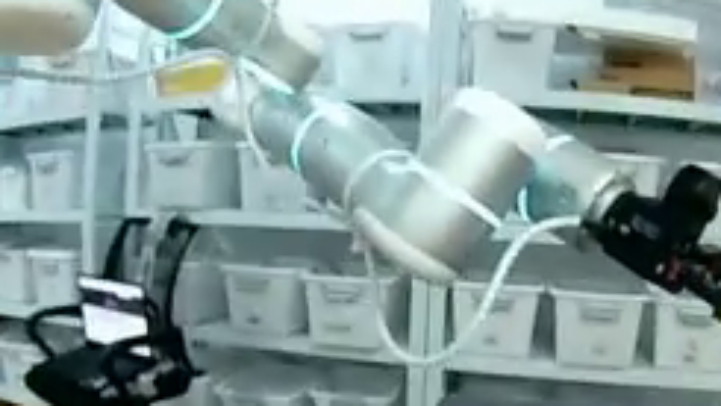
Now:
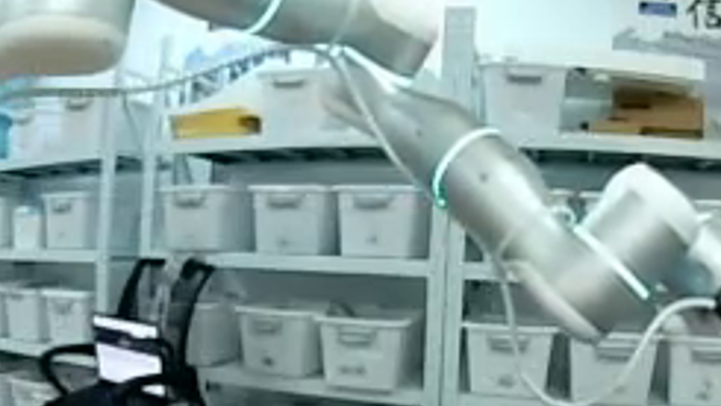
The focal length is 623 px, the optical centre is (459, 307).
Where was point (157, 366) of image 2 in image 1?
[143, 326]
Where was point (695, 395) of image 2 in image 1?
[681, 358]
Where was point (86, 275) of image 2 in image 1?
[72, 234]
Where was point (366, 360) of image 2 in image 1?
[351, 317]
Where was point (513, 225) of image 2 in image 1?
moved
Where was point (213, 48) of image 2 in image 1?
hidden
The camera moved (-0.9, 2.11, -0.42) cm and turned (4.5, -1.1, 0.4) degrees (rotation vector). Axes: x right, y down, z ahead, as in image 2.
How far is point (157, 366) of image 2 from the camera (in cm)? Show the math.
In image 1: (143, 326)
Lens distortion: too large to triangulate
Depth ~ 168.5 cm
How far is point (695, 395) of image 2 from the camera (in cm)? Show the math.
In image 1: (681, 358)
Lens distortion: too large to triangulate
Depth ~ 185.5 cm
